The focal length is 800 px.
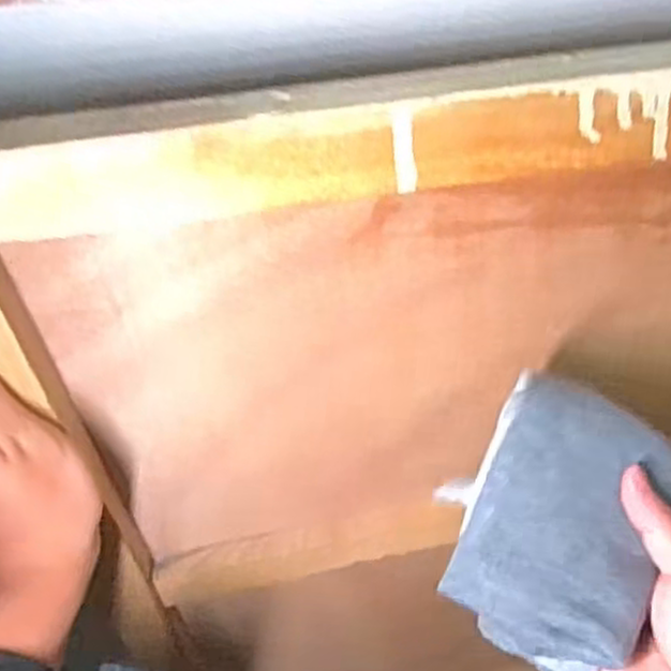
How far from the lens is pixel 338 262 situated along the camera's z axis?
0.375 meters

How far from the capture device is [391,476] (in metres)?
0.467

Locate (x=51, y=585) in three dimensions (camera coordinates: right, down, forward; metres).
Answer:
(-0.123, 0.110, 0.356)

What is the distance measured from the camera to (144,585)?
0.463 metres

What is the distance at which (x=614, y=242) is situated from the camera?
15.26 inches

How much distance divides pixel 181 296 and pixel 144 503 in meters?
0.142

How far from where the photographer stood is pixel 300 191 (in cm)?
32.9

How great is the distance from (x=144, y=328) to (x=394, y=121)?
0.150 m

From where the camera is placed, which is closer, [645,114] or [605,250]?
[645,114]

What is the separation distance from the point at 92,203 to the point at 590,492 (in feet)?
0.764

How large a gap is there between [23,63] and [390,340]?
7.85 inches

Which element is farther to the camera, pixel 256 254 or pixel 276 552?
pixel 276 552

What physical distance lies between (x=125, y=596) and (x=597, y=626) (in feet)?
0.897

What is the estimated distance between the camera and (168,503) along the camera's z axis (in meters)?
0.461

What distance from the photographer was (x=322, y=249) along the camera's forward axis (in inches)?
14.53

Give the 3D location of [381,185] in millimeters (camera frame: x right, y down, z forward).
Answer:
(19, -57, 330)

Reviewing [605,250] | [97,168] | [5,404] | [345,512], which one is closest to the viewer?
[97,168]

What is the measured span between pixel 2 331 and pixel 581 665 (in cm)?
27.8

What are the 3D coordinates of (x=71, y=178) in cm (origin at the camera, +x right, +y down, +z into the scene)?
(-9.1, -5.2, 31.1)

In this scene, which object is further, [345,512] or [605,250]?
[345,512]

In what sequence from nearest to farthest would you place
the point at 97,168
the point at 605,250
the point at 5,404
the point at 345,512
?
the point at 97,168
the point at 5,404
the point at 605,250
the point at 345,512

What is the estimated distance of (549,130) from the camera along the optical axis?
0.324 m

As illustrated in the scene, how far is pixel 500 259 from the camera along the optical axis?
0.384 metres
